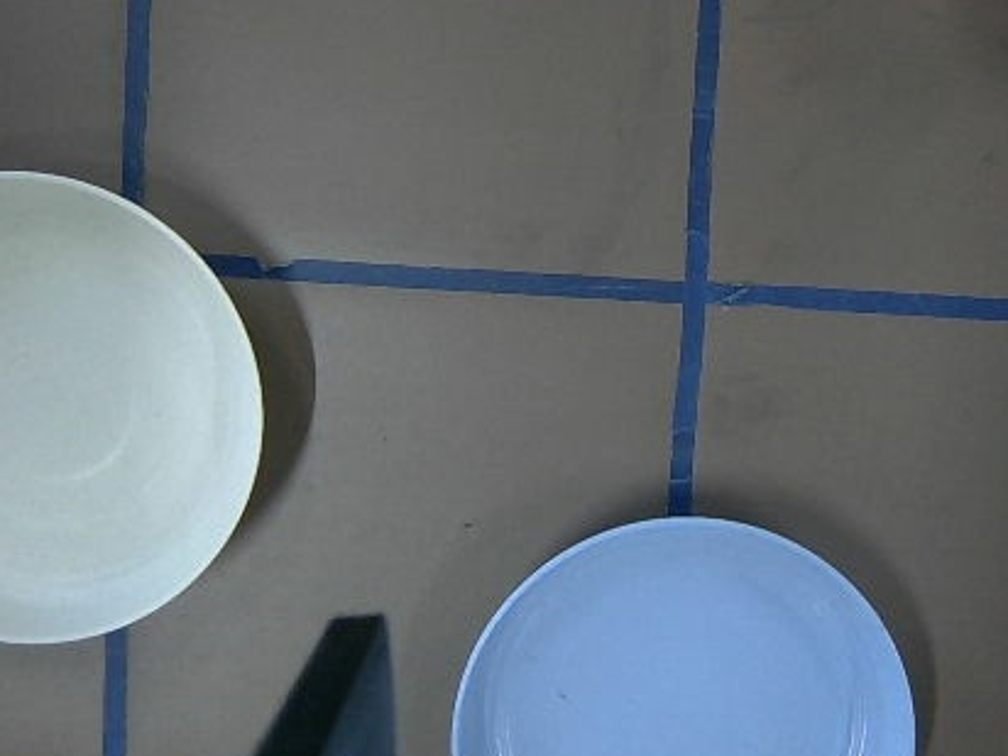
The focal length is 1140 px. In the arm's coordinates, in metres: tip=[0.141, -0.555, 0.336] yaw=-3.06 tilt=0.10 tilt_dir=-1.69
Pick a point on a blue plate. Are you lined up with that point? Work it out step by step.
Blue plate: at (686, 676)
Spot straight below the gripper: (661, 347)
Error right in the image ≈ 0.008 m
Error up in the image ≈ -0.148 m
Image right, in the arm's axes = (cos(yaw), sin(yaw)) = (cos(-3.06), sin(-3.06)) = (-0.997, -0.082)
Image up, in the arm's axes = (-sin(yaw), cos(yaw)) = (0.082, -0.997)
Move = error right · image right + error up · image up = 0.008 · (-0.997, -0.082) + (-0.148) · (0.082, -0.997) = (-0.020, 0.147) m
New position = tip + move = (0.141, -0.555) + (-0.020, 0.147) = (0.121, -0.408) m
Length of the move = √((-0.020)² + 0.147²) = 0.148 m
Lined up (within 0.02 m)? 0.148 ≥ 0.02, so no
